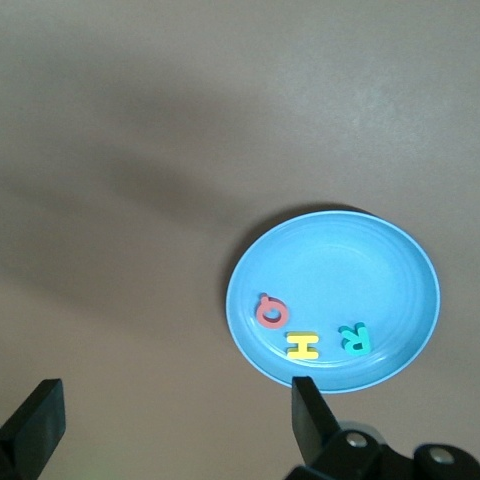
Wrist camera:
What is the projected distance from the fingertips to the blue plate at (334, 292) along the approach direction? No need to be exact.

Close to 8 in.

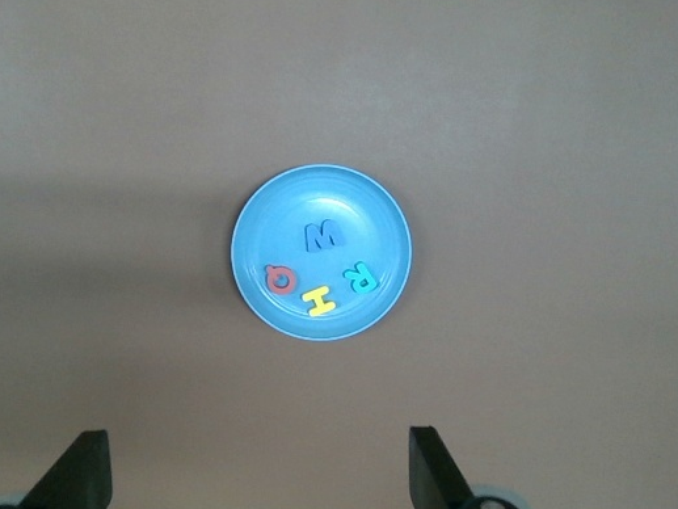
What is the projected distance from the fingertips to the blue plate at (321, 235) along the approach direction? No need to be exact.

Close to 16 in.

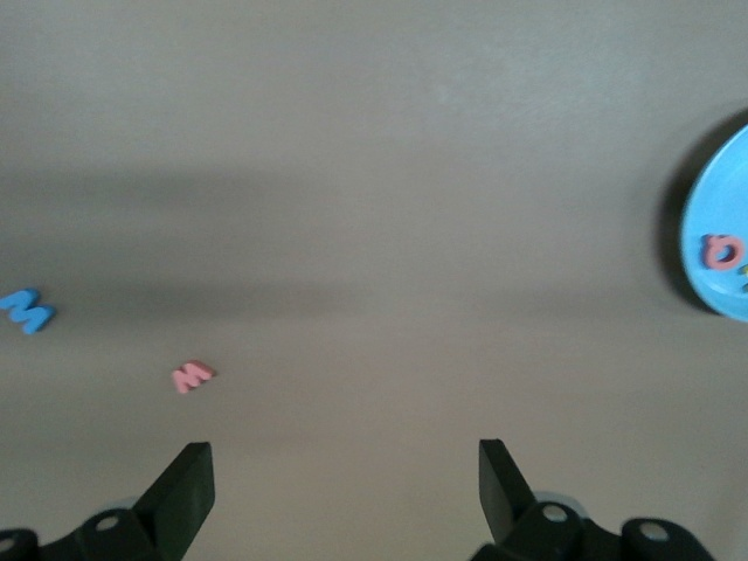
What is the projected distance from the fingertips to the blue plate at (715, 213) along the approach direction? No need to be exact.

Close to 10 in.

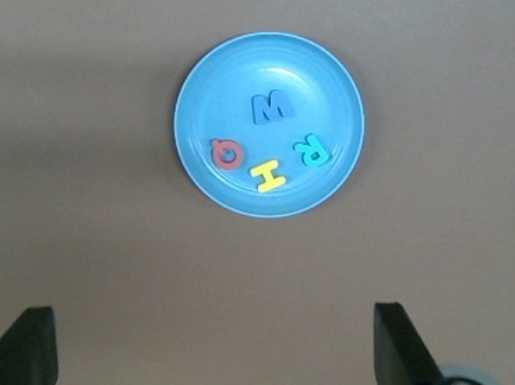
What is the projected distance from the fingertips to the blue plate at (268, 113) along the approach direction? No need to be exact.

Close to 16 in.

